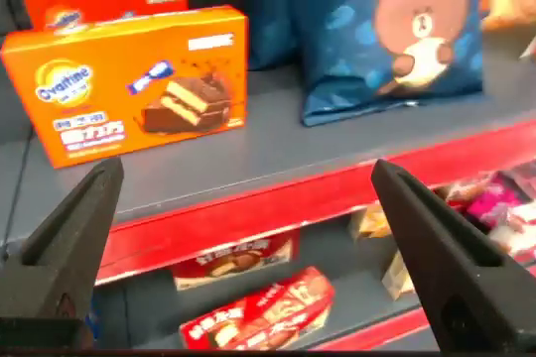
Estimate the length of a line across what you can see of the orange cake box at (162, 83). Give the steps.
Real size ≈ 17.9 cm
Opposite edges: (22, 102), (245, 73)
Size in pixels = √((245 - 22)² + (102 - 73)²) = 225 px
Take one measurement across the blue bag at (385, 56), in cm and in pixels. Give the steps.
Real size ≈ 16.8 cm
Opposite edges: (303, 63), (481, 48)
Size in pixels = √((481 - 303)² + (63 - 48)²) = 179 px
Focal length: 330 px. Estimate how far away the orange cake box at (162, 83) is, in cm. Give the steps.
Depth = focal length · real size / size in pixels = 330 · 17.9 / 225 = 26.3 cm
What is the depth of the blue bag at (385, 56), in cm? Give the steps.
Depth = focal length · real size / size in pixels = 330 · 16.8 / 179 = 31.0 cm
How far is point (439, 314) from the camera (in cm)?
8.5
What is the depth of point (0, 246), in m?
0.219
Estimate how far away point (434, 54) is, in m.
0.300
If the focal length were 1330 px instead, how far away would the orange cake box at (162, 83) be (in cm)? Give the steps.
Depth = focal length · real size / size in pixels = 1330 · 17.9 / 225 = 105.8 cm
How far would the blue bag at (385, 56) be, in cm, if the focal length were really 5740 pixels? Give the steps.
Depth = focal length · real size / size in pixels = 5740 · 16.8 / 179 = 538.7 cm
